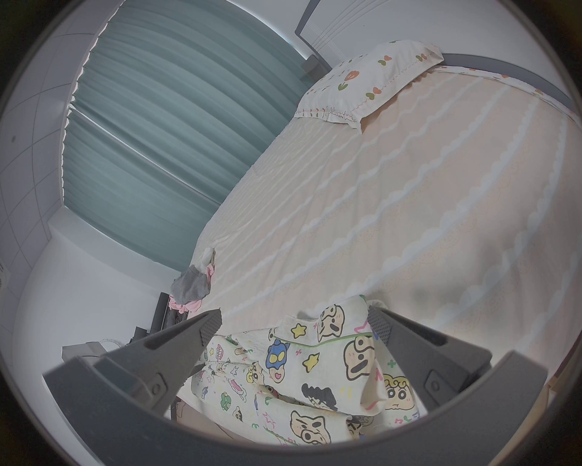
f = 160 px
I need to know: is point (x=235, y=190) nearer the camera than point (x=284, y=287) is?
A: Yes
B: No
B
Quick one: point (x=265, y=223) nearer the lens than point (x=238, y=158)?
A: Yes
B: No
A
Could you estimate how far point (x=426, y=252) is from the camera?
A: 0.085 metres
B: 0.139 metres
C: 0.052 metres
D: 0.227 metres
B
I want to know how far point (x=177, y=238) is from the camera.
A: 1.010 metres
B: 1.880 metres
B
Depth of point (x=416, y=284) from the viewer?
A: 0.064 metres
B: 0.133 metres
B
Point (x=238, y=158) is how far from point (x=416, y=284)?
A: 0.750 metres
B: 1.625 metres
B
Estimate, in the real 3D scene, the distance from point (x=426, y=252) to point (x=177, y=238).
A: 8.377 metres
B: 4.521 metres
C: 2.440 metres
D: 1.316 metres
C
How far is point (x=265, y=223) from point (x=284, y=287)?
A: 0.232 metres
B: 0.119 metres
A
